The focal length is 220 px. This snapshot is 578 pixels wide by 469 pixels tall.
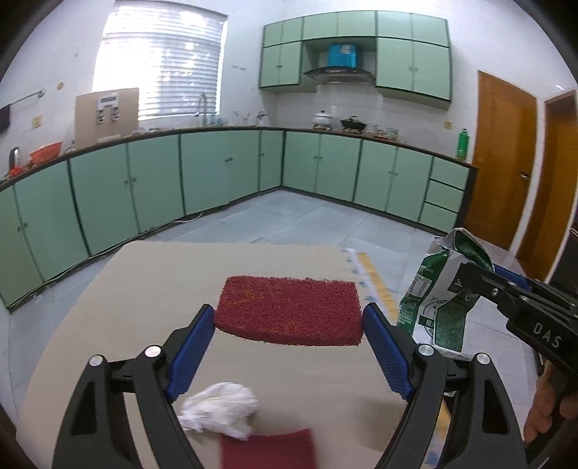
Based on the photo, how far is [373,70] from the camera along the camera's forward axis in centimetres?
186.7

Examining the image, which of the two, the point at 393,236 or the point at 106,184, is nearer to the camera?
the point at 106,184

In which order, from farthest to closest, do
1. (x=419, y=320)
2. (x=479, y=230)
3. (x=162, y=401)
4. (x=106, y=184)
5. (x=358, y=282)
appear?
(x=479, y=230) > (x=106, y=184) > (x=358, y=282) > (x=419, y=320) > (x=162, y=401)

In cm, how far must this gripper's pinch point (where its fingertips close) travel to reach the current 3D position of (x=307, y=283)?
1.6

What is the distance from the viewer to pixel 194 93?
67.97 inches

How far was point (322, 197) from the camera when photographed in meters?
2.423

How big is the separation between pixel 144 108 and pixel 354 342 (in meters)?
2.259

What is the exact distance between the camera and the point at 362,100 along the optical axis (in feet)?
6.991

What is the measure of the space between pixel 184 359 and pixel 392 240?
1.818 metres

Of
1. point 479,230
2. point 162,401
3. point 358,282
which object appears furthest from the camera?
point 479,230

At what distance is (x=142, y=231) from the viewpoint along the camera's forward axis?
1.389 meters

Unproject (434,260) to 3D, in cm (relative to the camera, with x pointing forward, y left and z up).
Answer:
(15.3, -11.8, -1.2)

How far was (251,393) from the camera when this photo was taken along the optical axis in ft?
0.577

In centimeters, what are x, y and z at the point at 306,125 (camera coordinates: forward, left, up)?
(266.1, -23.7, 162.2)

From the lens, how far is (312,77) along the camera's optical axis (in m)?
2.048

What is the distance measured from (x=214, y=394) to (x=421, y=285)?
0.209m

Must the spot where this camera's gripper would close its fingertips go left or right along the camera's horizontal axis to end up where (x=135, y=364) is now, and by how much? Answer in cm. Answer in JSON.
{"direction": "left", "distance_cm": 5.8}

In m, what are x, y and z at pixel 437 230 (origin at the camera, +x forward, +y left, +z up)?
(1.799, -1.441, 0.143)

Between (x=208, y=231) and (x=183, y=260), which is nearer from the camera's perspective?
(x=183, y=260)

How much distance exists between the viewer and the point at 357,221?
195.5 cm

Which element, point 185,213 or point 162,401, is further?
point 185,213

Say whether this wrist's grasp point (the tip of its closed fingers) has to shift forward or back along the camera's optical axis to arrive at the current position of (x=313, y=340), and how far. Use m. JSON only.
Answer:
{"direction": "back", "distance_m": 0.022}

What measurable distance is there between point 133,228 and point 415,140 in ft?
9.345

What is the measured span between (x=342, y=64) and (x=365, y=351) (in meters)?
2.717

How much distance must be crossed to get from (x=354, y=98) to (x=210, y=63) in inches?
68.38

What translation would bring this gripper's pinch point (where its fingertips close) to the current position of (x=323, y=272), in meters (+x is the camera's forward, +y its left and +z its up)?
(0.257, -0.061, -0.013)

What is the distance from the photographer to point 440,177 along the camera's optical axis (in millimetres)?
1607
